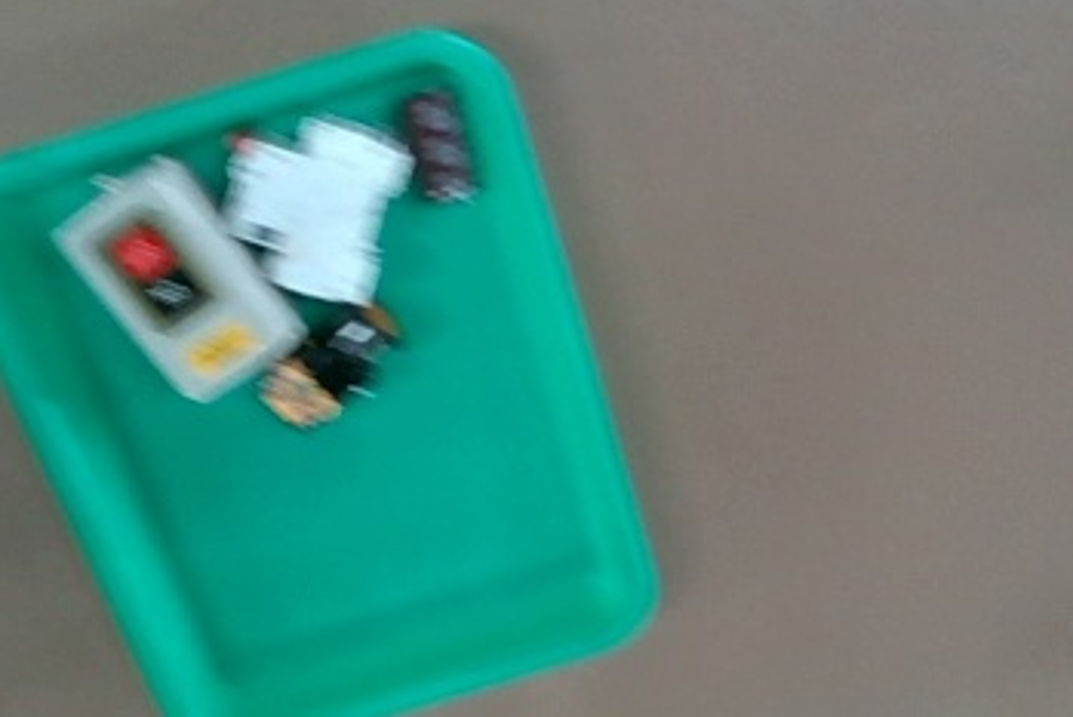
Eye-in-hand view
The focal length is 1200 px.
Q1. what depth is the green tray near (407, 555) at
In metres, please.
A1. 0.632

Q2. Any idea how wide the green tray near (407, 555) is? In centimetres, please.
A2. 26.6

